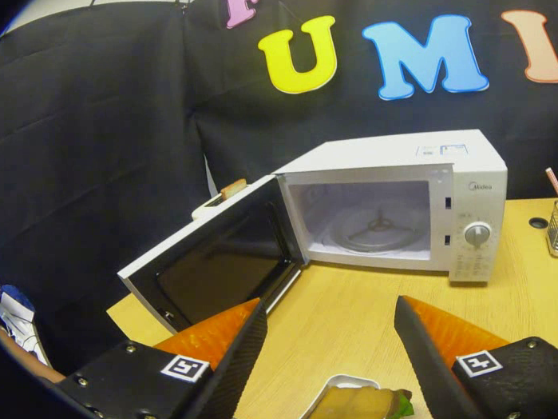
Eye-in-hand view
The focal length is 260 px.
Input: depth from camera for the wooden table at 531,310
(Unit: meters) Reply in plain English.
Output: The wooden table at 531,310 is at a depth of 0.227 meters.
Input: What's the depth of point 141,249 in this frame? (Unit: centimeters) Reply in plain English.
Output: Point 141,249 appears at a camera distance of 98.4 centimeters.
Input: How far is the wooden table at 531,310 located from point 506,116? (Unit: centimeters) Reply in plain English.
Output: The vector from the wooden table at 531,310 to point 506,116 has a length of 61.6 centimeters.
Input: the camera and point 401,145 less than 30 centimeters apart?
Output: nope
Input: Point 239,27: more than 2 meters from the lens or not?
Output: nope
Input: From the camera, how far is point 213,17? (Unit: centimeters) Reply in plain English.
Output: The camera sees point 213,17 at a depth of 90.2 centimeters.
